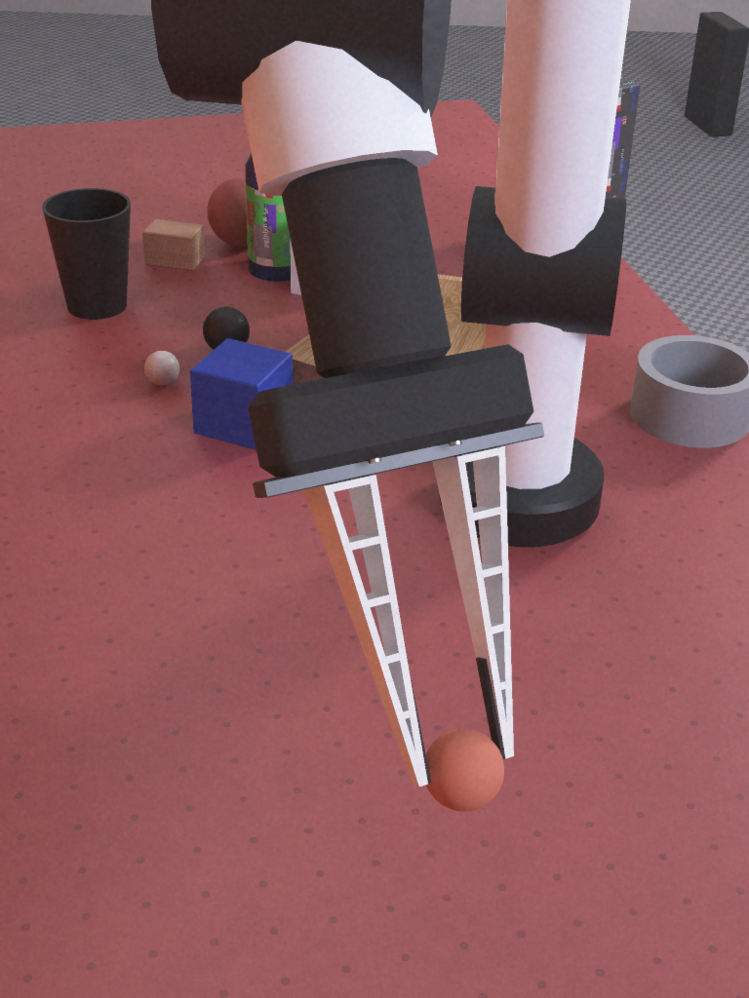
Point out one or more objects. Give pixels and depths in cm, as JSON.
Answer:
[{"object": "cube", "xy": [234, 388], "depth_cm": 101.4}, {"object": "ball", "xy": [162, 367], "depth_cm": 109.7}]

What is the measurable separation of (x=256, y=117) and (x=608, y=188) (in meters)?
0.809

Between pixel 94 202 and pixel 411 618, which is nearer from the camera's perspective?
pixel 411 618

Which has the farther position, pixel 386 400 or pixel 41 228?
pixel 41 228

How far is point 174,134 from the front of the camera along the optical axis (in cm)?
160.3

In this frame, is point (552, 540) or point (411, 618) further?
point (552, 540)

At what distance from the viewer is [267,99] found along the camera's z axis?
19.04 inches

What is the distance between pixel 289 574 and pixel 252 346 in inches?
8.83

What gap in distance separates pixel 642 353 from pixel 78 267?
1.593ft

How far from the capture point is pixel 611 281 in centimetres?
83.4

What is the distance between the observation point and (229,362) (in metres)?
1.033

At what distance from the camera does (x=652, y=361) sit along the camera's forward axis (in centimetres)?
109.0

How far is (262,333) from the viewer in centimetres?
119.4

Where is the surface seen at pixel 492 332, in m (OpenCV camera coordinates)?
(0.077, -0.109, 0.894)

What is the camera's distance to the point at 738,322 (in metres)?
2.685

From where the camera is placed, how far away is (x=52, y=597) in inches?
34.86

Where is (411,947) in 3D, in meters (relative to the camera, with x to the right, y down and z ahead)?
(0.018, 0.221, 0.668)

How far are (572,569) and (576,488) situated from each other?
0.058m
